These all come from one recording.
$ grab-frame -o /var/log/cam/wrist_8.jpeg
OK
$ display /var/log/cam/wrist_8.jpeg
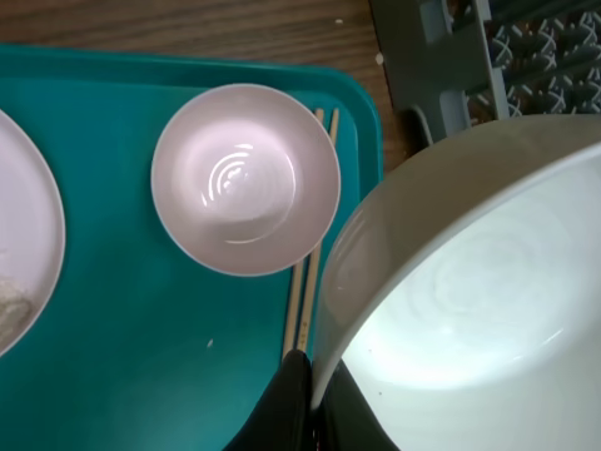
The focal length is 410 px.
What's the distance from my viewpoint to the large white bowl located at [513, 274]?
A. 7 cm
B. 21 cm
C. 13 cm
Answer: C. 13 cm
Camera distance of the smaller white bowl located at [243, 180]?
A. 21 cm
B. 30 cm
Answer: B. 30 cm
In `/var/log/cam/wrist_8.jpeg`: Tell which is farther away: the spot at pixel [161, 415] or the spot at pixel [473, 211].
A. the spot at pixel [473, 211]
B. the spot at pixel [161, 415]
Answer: B. the spot at pixel [161, 415]
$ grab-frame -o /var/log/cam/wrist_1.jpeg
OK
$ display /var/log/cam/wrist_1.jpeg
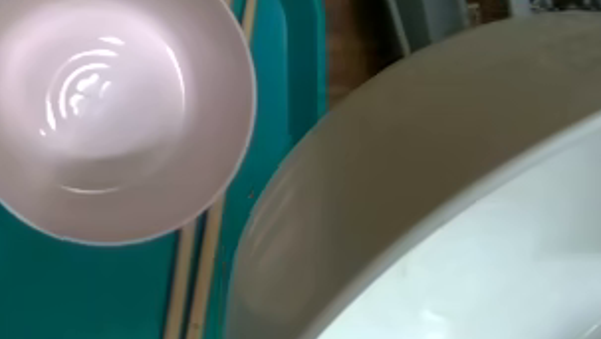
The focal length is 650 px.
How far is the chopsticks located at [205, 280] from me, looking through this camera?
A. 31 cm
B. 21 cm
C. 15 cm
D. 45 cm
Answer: A. 31 cm
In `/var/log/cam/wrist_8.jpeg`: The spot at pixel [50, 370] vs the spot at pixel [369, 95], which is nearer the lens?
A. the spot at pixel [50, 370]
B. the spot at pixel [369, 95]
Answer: A. the spot at pixel [50, 370]
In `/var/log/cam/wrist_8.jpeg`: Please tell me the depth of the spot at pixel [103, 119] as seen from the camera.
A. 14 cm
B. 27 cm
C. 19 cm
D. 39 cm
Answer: B. 27 cm
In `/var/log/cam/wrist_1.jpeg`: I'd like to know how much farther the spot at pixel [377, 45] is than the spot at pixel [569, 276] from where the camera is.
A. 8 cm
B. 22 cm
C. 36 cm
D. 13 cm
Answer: B. 22 cm
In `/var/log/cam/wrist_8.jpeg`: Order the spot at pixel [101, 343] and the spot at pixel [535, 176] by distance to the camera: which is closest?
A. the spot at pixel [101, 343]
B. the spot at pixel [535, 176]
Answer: B. the spot at pixel [535, 176]
